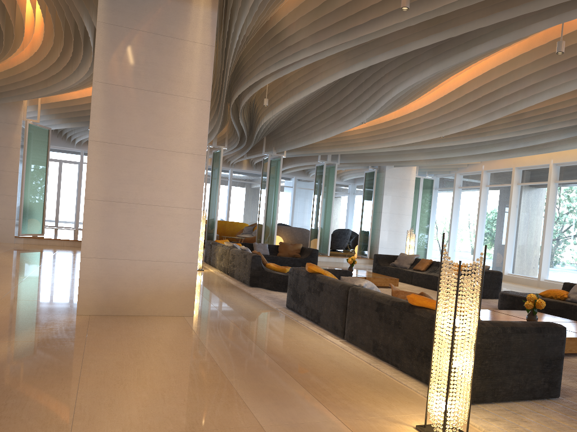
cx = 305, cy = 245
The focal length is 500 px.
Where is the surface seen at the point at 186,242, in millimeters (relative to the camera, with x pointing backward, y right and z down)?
(-5749, -1369, -30)

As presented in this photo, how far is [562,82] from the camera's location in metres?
7.35

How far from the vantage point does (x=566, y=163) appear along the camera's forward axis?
13.7 m

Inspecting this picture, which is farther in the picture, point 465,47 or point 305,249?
point 305,249

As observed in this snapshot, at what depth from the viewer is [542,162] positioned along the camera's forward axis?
14.3 metres

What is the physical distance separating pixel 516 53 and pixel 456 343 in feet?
19.9

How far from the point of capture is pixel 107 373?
3.56 metres

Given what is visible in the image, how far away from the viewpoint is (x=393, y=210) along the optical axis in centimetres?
1778

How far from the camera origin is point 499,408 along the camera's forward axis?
11.4ft

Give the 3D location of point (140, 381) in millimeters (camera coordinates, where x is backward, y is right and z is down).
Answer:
(-3452, -1141, 943)

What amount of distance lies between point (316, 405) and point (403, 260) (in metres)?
9.83

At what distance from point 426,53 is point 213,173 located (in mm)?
10412

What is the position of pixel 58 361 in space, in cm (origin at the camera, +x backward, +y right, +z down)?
(-373, -184, 87)

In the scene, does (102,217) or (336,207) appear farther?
(336,207)

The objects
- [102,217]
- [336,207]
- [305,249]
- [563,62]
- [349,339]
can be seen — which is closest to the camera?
[349,339]

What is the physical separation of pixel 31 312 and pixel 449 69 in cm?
640

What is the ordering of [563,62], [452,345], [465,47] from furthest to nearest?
[563,62], [465,47], [452,345]

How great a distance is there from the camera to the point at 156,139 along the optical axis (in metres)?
5.55

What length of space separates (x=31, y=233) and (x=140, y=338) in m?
11.6

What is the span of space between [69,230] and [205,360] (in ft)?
58.3

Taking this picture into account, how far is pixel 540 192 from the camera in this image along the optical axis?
14.6m

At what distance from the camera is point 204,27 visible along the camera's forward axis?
18.6 ft

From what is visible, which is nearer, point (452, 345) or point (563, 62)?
point (452, 345)
